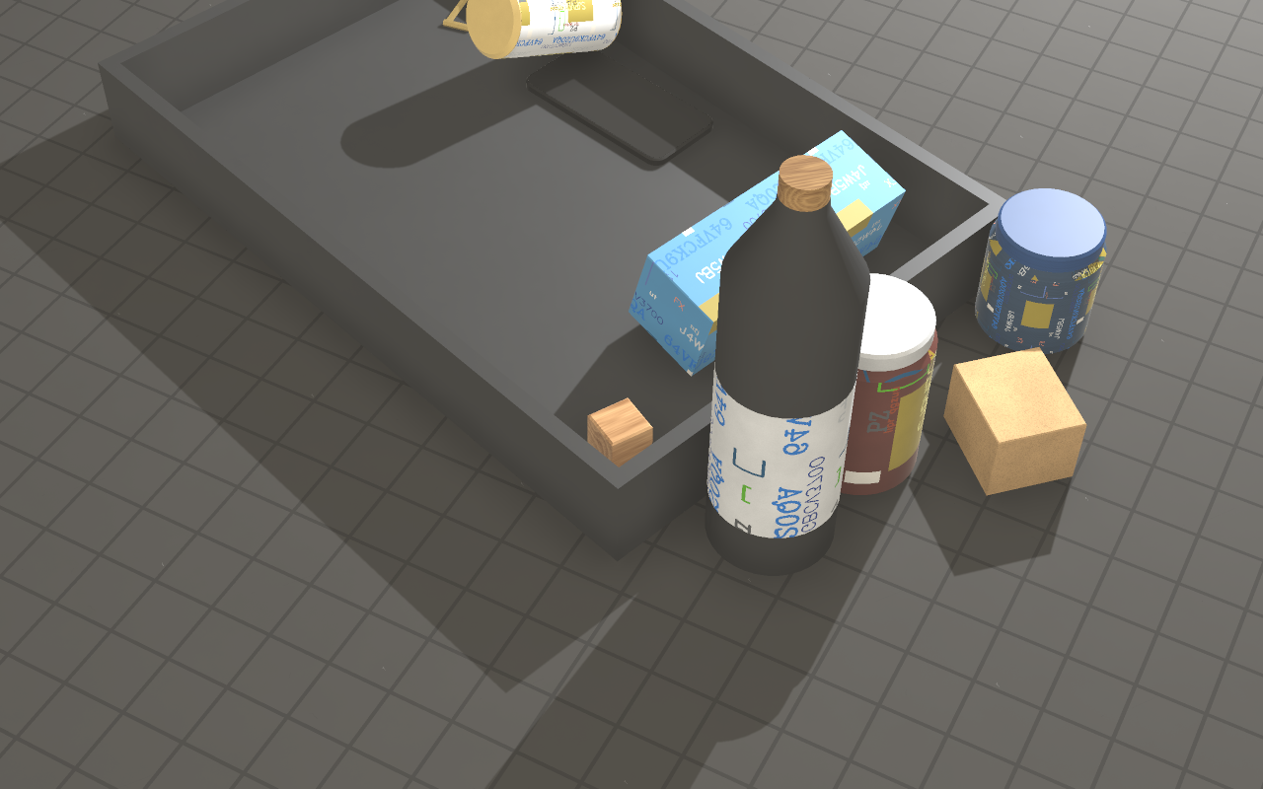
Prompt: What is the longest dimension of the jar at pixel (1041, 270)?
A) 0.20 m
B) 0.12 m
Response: B

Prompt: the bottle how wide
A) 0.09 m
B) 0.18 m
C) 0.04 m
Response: A

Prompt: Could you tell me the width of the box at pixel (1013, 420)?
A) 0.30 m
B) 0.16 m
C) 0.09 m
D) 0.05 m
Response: C

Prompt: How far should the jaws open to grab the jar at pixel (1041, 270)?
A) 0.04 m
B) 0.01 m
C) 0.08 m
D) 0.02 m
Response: C

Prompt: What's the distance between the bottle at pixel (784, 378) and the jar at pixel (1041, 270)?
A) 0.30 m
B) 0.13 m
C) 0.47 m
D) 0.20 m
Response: A

